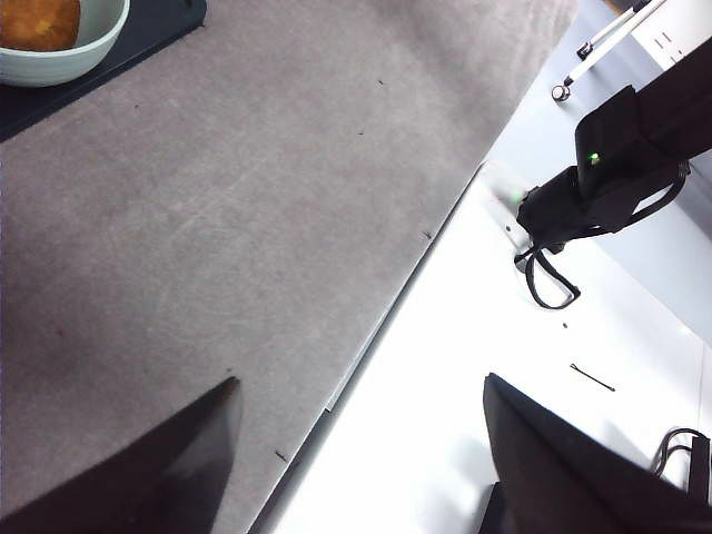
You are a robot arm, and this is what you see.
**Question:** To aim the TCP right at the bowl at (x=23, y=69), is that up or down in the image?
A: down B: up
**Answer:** B

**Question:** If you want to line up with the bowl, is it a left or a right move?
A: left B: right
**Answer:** A

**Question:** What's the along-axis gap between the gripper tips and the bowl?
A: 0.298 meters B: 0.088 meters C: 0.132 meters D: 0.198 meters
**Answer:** D

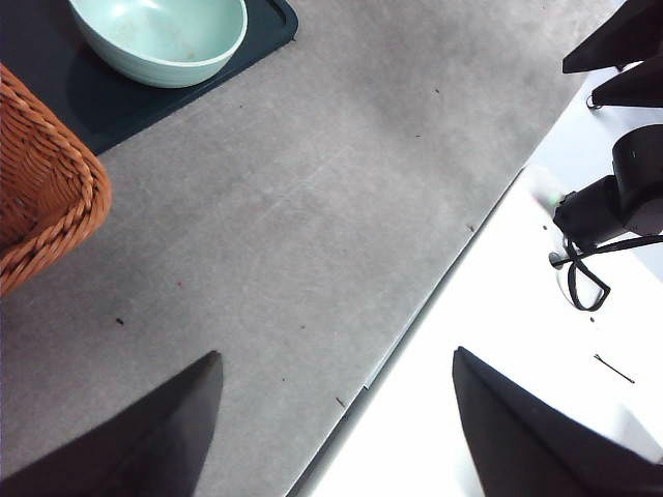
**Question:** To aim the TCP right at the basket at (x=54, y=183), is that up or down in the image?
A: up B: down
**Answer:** A

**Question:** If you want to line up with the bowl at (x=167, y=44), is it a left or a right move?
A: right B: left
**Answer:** B

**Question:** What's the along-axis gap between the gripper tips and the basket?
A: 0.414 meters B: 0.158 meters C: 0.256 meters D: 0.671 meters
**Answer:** B

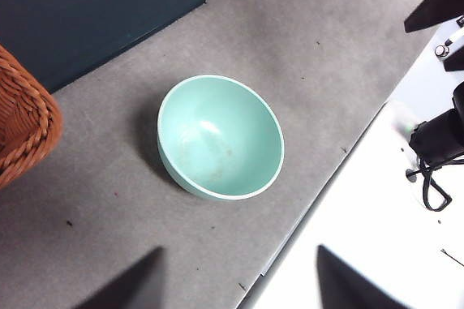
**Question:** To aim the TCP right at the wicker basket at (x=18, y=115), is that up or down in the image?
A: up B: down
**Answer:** A

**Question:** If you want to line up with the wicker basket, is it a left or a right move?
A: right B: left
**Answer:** B

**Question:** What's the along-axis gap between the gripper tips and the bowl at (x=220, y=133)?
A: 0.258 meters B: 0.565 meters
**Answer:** A

